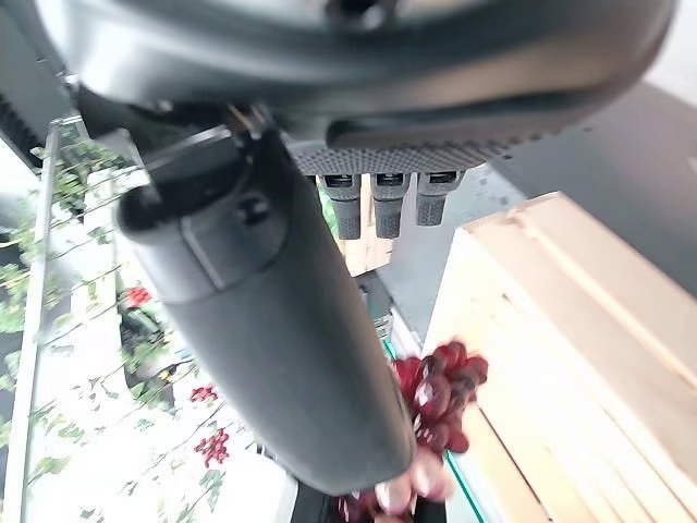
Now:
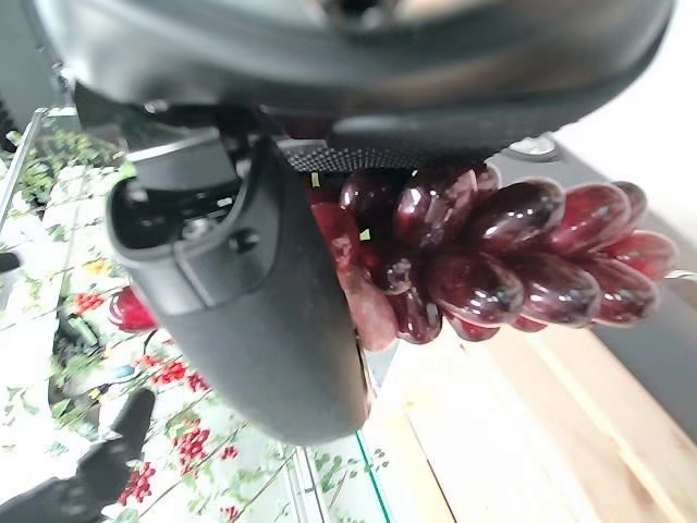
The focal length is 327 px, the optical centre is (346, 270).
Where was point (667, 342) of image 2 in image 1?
out of view
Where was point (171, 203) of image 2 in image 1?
on the gripper
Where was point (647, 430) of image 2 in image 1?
out of view
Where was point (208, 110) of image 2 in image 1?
on the gripper
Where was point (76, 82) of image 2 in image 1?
on the gripper
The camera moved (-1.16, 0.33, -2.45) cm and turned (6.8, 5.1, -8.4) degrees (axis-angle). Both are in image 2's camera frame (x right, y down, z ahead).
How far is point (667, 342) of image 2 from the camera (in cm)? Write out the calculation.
Same point in image 1: out of view, so can't triangulate
Depth ≈ 38.6 cm
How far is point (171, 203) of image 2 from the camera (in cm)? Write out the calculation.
Same point in image 1: it moves with the camera, so can't triangulate
Depth ≈ 5.4 cm
